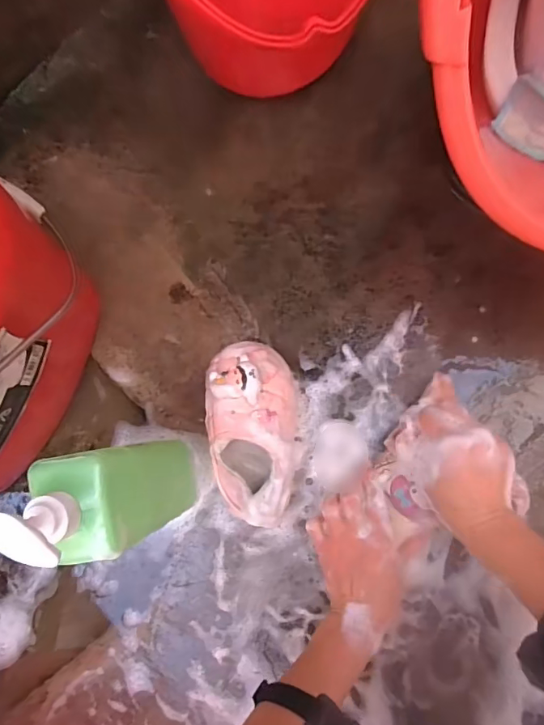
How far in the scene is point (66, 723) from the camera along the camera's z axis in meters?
0.524

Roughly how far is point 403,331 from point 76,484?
37.1cm

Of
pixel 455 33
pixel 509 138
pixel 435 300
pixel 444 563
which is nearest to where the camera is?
pixel 455 33

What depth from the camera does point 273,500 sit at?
19.15 inches

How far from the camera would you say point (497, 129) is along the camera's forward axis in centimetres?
43.6

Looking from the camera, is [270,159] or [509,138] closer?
[509,138]

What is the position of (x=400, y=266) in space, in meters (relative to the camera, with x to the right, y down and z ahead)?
(0.139, -0.098, 0.559)

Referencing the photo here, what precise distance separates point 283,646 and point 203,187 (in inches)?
20.97

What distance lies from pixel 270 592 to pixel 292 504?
0.340ft

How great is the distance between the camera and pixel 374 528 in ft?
1.545

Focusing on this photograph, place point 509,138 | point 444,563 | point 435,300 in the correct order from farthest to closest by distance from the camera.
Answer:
point 435,300 > point 444,563 > point 509,138

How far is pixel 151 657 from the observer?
0.525 metres

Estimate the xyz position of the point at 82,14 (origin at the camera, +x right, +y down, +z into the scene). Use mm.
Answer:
(-220, -390, 613)

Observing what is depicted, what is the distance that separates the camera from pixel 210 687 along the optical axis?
0.505m

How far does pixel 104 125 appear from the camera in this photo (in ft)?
2.021

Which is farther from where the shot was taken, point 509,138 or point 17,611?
point 17,611

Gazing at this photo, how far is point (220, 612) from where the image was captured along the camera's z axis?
52.3cm

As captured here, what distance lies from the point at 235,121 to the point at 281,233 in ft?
0.463

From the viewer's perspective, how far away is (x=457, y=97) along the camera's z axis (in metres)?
0.313

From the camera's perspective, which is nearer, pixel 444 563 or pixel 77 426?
pixel 444 563

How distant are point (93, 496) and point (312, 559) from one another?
27.7 cm

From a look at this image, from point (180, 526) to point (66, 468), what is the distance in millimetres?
236

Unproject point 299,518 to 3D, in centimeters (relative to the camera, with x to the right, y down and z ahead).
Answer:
(3.1, 17.8, 52.7)
